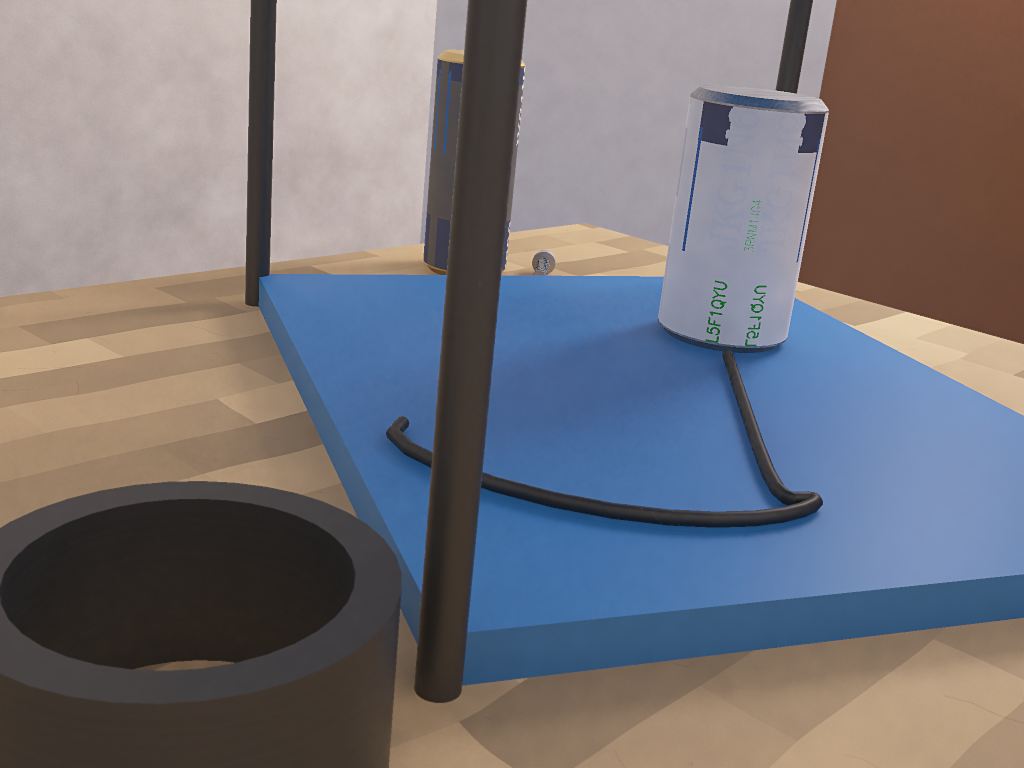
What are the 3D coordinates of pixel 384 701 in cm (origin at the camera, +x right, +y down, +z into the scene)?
(-2.8, 7.1, 25.6)

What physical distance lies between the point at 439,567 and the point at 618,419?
18.8 cm

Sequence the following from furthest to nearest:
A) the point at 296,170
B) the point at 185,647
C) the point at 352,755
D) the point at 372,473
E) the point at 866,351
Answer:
the point at 296,170, the point at 866,351, the point at 372,473, the point at 185,647, the point at 352,755

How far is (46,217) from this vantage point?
80.9 cm

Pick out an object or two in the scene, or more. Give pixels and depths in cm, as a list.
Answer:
- bolt (543, 263): 72.6 cm

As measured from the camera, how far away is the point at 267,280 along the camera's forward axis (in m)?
0.609

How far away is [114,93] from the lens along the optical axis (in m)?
0.817

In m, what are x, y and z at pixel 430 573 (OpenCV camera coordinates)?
(-0.021, 0.048, 0.290)

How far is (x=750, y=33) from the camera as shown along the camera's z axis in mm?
3087

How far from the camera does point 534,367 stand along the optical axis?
1.691ft

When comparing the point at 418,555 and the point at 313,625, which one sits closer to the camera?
the point at 313,625

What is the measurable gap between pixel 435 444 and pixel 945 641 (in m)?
0.182

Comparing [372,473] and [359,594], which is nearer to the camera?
[359,594]

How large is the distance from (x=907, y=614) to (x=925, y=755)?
64 millimetres

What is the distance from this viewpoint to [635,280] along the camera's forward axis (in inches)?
27.00

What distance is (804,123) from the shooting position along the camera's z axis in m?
0.529

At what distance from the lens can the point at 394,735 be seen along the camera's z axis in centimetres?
28.7

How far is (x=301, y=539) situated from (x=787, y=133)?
335mm
